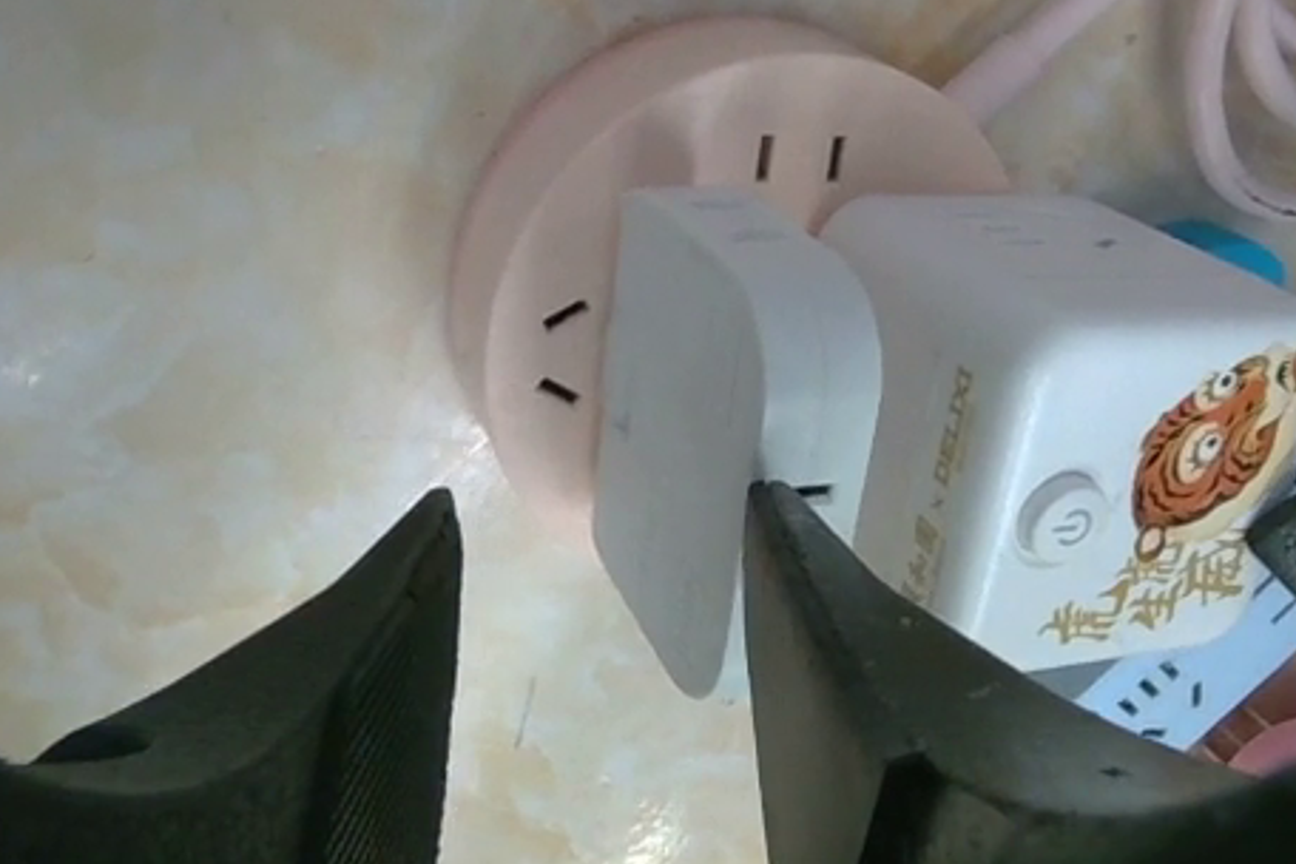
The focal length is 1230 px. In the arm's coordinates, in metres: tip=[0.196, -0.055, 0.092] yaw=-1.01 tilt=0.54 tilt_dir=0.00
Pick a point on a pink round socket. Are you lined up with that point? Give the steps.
Pink round socket: pixel (717, 103)
Going straight down, the gripper lands at: (509, 349)
Gap right in the image ≈ 0.034 m
Gap up in the image ≈ 0.037 m
Image right, in the arm's axes = (cos(yaw), sin(yaw)) = (cos(-1.01), sin(-1.01)) = (0.532, -0.847)
Image up, in the arm's axes = (-sin(yaw), cos(yaw)) = (0.847, 0.532)
Move = gap right × image right + gap up × image up = 0.034 × (0.532, -0.847) + 0.037 × (0.847, 0.532) = (0.049, -0.009) m
Target = tip + move = (0.196, -0.055) + (0.049, -0.009) = (0.245, -0.064) m
Length of the move = √(0.049² + (-0.009)²) = 0.050 m
Lined up (within 0.02 m)? 0.050 ≥ 0.02, so no
